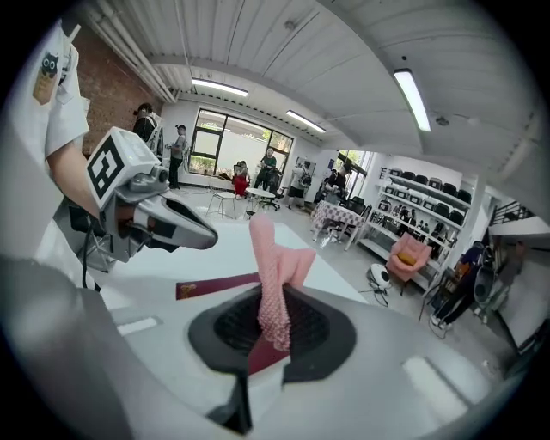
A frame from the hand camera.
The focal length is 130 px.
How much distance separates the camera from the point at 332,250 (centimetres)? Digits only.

245.0

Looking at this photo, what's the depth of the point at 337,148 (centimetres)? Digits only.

430.7

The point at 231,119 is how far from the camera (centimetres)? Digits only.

368.4

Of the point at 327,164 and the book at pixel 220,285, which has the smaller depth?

book at pixel 220,285

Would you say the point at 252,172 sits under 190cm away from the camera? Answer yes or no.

no

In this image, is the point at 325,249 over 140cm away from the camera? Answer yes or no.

yes

